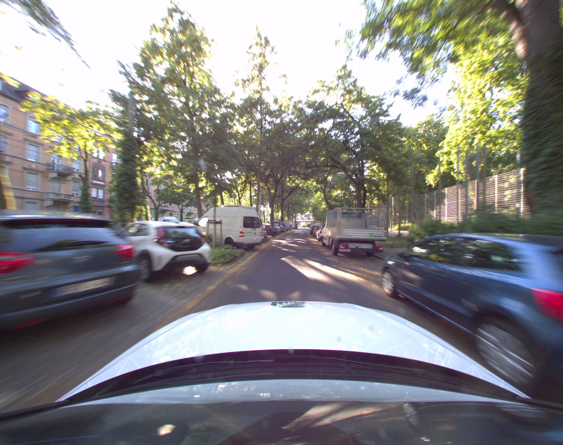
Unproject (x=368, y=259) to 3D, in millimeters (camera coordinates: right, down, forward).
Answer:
(3694, 1700, 9362)

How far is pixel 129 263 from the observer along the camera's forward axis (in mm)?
3606

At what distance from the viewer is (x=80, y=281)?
2920mm

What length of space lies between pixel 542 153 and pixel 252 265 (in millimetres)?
9625

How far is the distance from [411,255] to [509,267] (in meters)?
1.85

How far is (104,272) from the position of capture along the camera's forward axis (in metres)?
3.18

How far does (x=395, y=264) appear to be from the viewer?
4.26 metres

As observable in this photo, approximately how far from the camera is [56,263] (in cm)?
275

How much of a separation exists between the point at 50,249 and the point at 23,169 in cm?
3798

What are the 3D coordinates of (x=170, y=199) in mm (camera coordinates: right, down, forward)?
(-19917, -3683, 36497)

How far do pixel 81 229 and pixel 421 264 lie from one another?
516cm

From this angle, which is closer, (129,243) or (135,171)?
(129,243)

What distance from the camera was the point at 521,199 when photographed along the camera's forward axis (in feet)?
22.5

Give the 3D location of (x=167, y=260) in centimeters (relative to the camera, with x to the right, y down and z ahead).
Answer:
(-292, 95, 520)

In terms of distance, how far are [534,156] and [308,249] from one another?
9.35 meters

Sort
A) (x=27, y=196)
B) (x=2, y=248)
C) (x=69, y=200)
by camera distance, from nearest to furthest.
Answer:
(x=2, y=248), (x=27, y=196), (x=69, y=200)

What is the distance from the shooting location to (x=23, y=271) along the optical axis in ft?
8.29

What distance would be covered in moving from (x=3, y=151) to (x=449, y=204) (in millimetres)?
42802

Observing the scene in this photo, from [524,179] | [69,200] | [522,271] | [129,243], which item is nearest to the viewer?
[522,271]

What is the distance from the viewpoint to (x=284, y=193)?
40.6 meters

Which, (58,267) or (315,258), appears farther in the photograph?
(315,258)

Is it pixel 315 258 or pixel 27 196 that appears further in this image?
pixel 27 196

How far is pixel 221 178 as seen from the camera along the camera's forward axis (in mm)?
9969
